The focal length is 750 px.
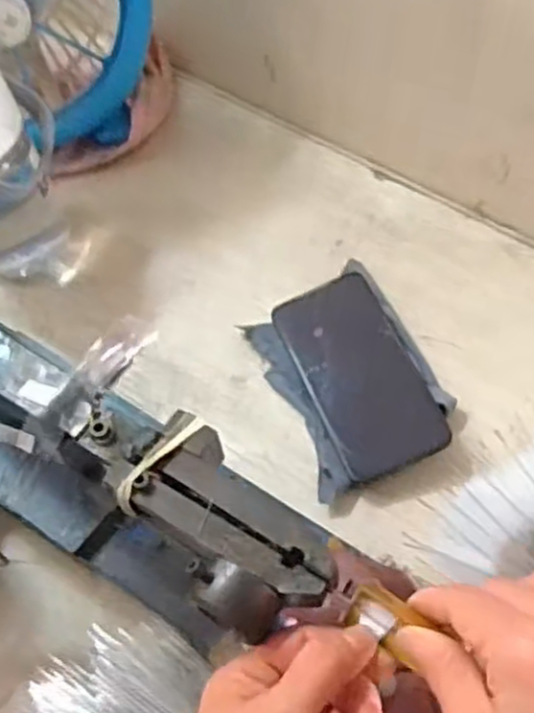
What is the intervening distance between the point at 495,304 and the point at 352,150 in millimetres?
200

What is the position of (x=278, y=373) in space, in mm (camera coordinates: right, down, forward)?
(9, 16, 566)

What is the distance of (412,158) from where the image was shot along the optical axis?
654 millimetres

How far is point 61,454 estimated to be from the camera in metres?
0.49

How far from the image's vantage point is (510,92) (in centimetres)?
55.8

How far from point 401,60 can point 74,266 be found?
0.31m

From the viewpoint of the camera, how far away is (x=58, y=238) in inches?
25.61

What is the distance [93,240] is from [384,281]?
243mm

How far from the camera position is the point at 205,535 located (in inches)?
13.40

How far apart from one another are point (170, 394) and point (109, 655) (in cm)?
19.6

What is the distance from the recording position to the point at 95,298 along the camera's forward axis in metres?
0.63

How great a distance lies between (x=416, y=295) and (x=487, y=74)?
0.16 meters

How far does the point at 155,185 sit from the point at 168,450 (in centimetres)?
37.5

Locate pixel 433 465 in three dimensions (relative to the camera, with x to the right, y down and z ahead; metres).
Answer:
(0.116, 0.077, 0.512)

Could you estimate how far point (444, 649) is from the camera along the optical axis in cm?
28.2

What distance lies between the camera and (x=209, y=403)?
1.842 feet

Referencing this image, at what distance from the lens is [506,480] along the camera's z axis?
44.9 centimetres

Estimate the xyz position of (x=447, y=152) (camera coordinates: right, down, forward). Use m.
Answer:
(0.146, -0.159, 0.626)
